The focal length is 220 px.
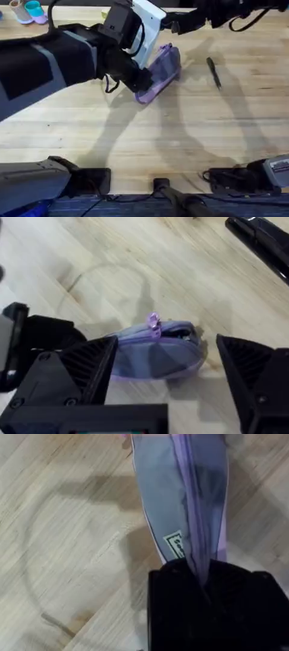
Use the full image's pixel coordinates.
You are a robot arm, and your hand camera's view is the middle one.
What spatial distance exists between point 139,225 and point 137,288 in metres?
0.130

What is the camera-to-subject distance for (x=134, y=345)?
29.9 centimetres

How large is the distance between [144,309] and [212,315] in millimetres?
121

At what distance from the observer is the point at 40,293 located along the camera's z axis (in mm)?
491

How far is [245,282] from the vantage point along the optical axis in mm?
350

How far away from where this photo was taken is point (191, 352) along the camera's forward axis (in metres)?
0.299

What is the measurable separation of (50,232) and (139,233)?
216 millimetres

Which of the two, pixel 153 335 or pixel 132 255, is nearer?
pixel 153 335

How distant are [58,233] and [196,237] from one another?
306 mm

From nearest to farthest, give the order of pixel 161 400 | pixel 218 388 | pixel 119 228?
1. pixel 218 388
2. pixel 161 400
3. pixel 119 228

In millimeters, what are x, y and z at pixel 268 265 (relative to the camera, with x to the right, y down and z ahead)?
(201, -97, 338)

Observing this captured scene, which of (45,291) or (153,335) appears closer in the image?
(153,335)

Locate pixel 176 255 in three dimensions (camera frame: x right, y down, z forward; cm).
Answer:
(5.8, -12.9, 39.9)

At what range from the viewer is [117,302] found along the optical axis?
42.5 cm

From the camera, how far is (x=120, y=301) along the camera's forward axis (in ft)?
1.389

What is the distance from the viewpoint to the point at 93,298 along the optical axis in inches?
17.50

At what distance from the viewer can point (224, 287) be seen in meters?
0.361

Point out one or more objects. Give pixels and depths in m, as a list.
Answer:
- pouch (157, 352): 0.298 m
- glossy black stapler (279, 253): 0.300 m
